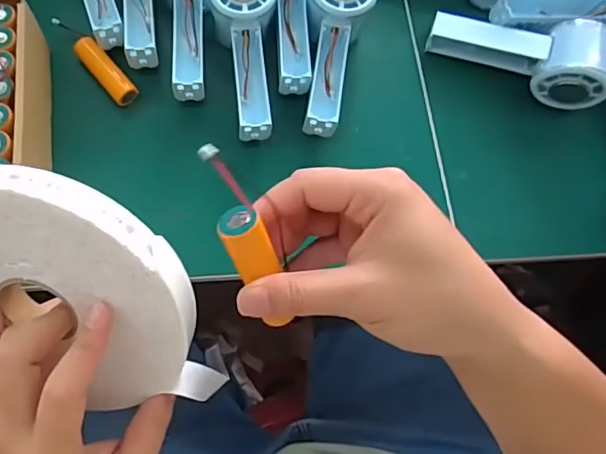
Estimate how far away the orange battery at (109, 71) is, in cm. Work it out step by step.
Endpoints: (77, 40), (131, 102)
Actual size ≈ 7.5 cm
Apparent size = √((131 − 77)² + (102 − 40)²) = 82 px
Focal length ≈ 500 px
Depth = focal length × actual size / apparent size = 500 × 7.5 / 82 = 45.7 cm
